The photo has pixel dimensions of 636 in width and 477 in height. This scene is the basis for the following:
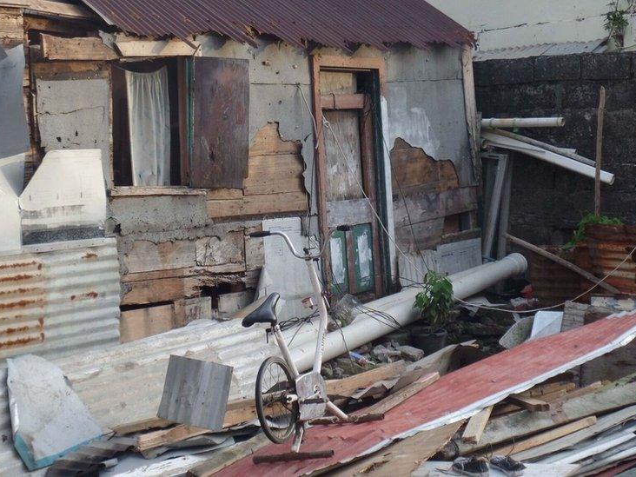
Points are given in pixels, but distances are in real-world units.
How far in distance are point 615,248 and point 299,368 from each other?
12.1ft

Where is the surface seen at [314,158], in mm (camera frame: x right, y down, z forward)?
(-42, -846, 9822)

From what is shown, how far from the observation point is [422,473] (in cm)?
568

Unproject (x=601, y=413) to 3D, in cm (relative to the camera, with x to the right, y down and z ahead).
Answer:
(204, 126, 672)

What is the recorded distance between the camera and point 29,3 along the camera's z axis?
23.0 feet

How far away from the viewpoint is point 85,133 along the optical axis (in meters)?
7.55

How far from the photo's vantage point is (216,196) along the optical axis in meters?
8.72

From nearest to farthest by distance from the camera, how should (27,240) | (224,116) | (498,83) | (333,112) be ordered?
(27,240) → (224,116) → (333,112) → (498,83)

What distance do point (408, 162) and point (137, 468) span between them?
246 inches

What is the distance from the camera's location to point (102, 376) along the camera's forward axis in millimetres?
6981

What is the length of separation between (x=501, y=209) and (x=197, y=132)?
550 centimetres

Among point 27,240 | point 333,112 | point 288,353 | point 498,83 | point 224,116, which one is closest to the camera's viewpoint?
point 288,353

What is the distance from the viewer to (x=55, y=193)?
7.34 metres

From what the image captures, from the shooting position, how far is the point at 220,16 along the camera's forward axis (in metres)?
8.81

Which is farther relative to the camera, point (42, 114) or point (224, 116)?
point (224, 116)

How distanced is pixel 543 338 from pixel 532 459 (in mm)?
2026

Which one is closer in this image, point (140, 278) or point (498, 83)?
point (140, 278)

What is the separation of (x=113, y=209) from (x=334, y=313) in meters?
2.64

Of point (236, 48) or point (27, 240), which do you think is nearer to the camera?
point (27, 240)

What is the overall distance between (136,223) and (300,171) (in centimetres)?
227

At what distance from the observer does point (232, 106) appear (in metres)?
8.78

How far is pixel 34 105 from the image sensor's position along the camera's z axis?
283 inches

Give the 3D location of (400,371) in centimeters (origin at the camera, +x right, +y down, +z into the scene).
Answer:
(72, 116, 811)
